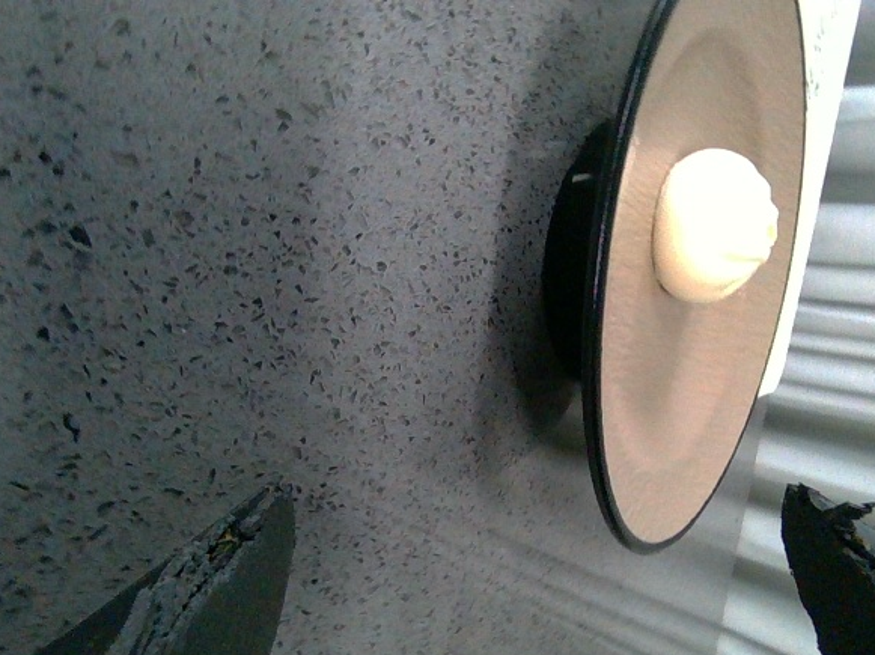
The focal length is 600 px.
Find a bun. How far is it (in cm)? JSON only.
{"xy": [714, 223], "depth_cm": 21.4}
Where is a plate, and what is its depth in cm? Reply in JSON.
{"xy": [704, 435], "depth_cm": 28.8}
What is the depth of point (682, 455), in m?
0.272
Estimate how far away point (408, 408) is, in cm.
17.3
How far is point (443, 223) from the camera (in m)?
0.170
